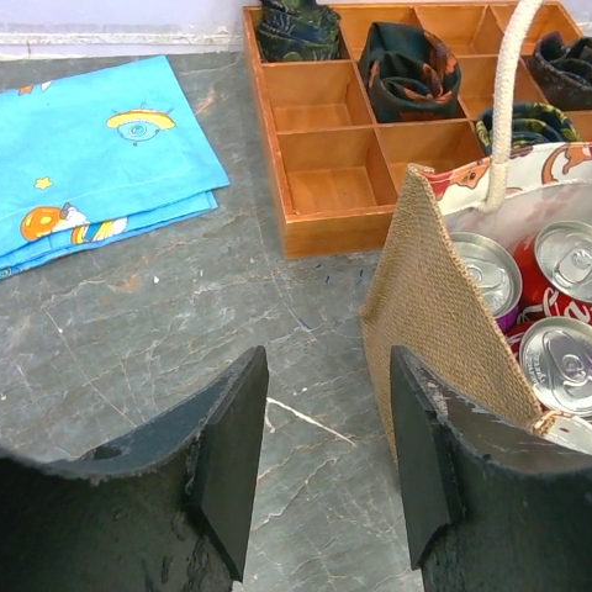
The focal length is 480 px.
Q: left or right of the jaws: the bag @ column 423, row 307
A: Right
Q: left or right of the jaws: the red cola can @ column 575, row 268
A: Right
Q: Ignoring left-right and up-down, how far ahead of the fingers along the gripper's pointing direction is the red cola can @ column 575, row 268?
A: Approx. 9 centimeters
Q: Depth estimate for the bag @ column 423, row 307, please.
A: Approx. 24 centimeters
